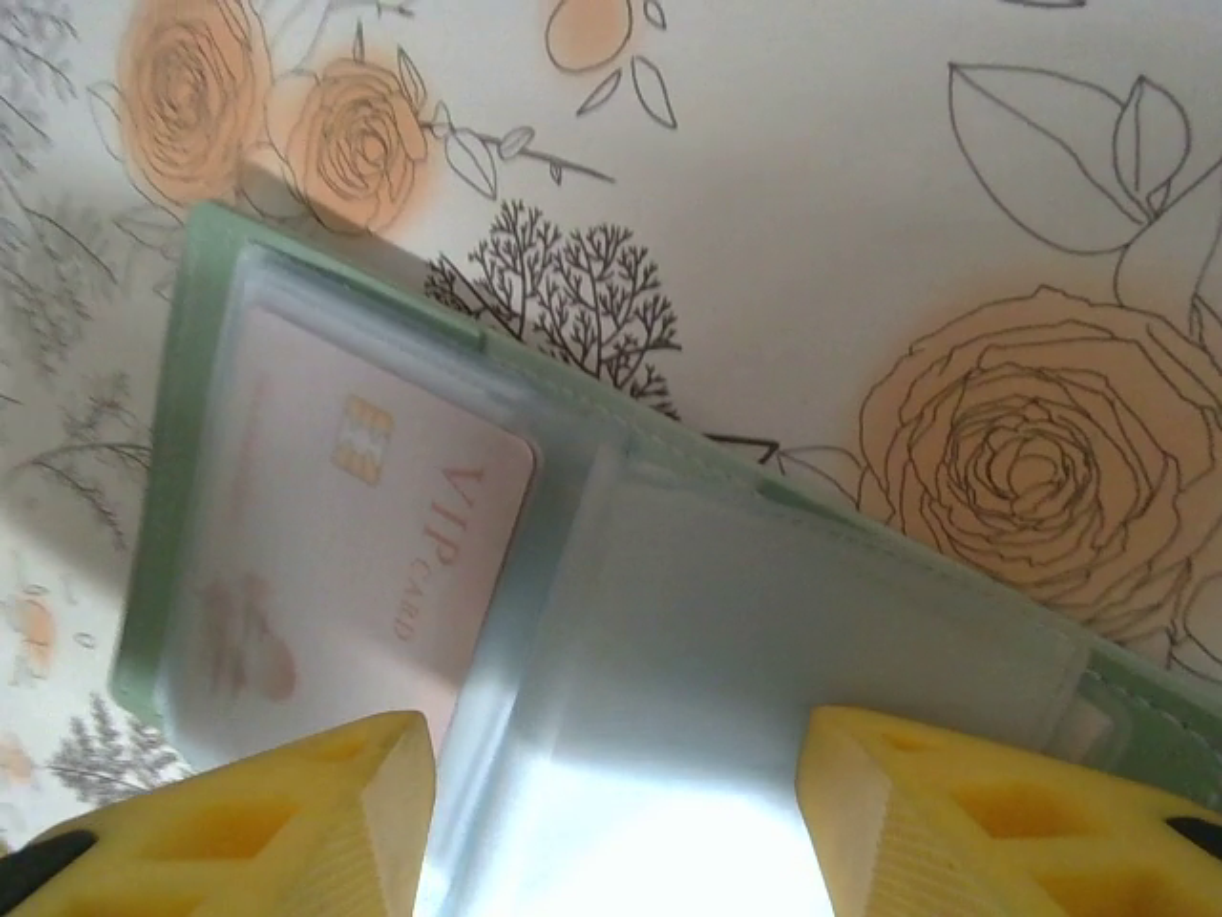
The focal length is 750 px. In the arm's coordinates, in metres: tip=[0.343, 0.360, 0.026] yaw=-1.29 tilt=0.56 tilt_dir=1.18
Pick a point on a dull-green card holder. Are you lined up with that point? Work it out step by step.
Dull-green card holder: pixel (684, 600)
Going straight down, the gripper lands at: (644, 723)
Error right in the picture: about 0.006 m
Error up in the picture: about 0.017 m
Picture right, in the arm's axes = (cos(yaw), sin(yaw)) = (cos(-1.29), sin(-1.29)) = (0.277, -0.961)
Picture up, in the arm's axes = (-sin(yaw), cos(yaw)) = (0.961, 0.277)
Move = error right * picture right + error up * picture up = 0.006 * (0.277, -0.961) + 0.017 * (0.961, 0.277) = (0.018, -0.001) m
New position = tip + move = (0.343, 0.360) + (0.018, -0.001) = (0.361, 0.359) m
Length of the move = sqrt(0.018^2 + (-0.001)^2) = 0.018 m
Lined up (within 0.02 m)? 0.018 < 0.02, so yes
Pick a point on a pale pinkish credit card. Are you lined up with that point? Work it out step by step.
Pale pinkish credit card: pixel (363, 497)
Going straight down, the gripper lands at: (644, 723)
Error right in the picture: about -0.043 m
Error up in the picture: about 0.028 m
Picture right, in the arm's axes = (cos(yaw), sin(yaw)) = (cos(-1.29), sin(-1.29)) = (0.277, -0.961)
Picture up, in the arm's axes = (-sin(yaw), cos(yaw)) = (0.961, 0.277)
Move = error right * picture right + error up * picture up = -0.043 * (0.277, -0.961) + 0.028 * (0.961, 0.277) = (0.015, 0.049) m
New position = tip + move = (0.343, 0.360) + (0.015, 0.049) = (0.358, 0.409) m
Length of the move = sqrt(0.015^2 + 0.049^2) = 0.051 m
Lined up (within 0.02 m)? 0.051 >= 0.02, so no
